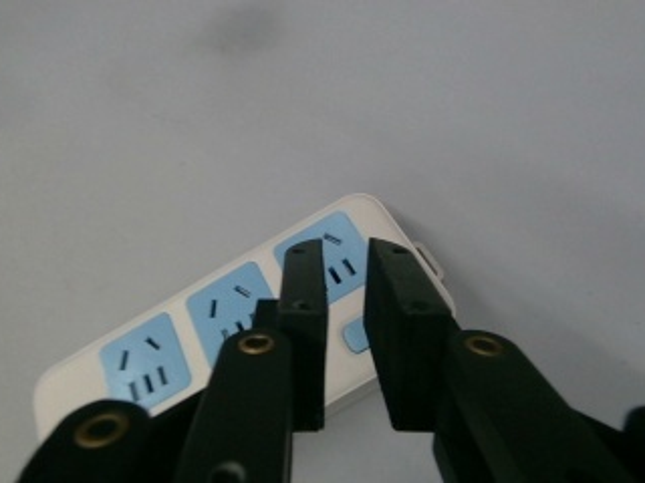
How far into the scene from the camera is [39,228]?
253 millimetres

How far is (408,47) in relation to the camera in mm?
249

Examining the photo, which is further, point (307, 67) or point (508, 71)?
point (307, 67)

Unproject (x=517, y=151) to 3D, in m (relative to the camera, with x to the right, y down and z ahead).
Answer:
(0.090, -0.042, 0.208)

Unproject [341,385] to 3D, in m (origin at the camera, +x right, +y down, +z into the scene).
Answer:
(0.006, 0.050, 0.153)

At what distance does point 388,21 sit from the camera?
0.262 m

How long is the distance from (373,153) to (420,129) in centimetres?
2.6

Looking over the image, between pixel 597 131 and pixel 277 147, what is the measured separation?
154 millimetres

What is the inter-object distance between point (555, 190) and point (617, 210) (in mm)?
24

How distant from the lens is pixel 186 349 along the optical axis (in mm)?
169

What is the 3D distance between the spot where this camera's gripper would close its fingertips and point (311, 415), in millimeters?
41

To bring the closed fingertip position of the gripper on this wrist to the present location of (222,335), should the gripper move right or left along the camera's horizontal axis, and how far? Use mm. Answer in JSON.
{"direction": "left", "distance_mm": 42}

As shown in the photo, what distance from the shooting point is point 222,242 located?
0.222 metres

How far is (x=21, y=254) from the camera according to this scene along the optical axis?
24.8 cm

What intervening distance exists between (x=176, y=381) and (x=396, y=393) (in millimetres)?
113

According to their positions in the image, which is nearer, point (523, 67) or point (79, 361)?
point (79, 361)

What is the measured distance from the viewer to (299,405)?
8.1 cm

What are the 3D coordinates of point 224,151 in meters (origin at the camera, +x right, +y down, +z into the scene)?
(-0.056, -0.051, 0.247)

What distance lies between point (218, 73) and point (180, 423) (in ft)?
0.829

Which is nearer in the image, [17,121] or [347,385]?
[347,385]

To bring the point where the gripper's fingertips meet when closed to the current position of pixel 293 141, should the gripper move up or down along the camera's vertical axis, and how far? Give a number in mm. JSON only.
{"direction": "up", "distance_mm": 61}

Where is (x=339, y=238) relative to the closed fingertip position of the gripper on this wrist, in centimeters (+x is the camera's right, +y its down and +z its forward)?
(0.4, -0.8, 6.4)

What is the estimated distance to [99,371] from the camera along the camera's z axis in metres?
0.173

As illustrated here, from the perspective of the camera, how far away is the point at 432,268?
193mm

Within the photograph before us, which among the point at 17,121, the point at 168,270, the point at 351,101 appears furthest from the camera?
the point at 17,121

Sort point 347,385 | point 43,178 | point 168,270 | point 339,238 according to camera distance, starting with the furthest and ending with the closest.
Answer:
point 43,178
point 168,270
point 339,238
point 347,385

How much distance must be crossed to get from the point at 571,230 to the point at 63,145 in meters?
0.296
